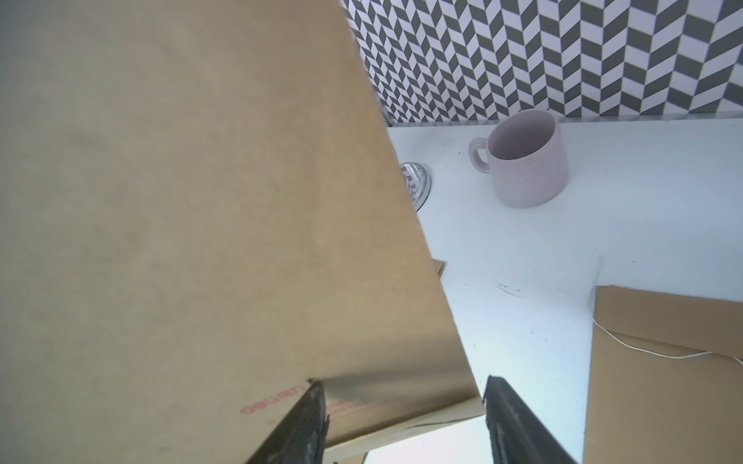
Question: What is the 3D position of the pink mug relative to the camera, given as x, y, z in cm with axes x right, y down, z forward?
Answer: (17.7, -9.6, 32.7)

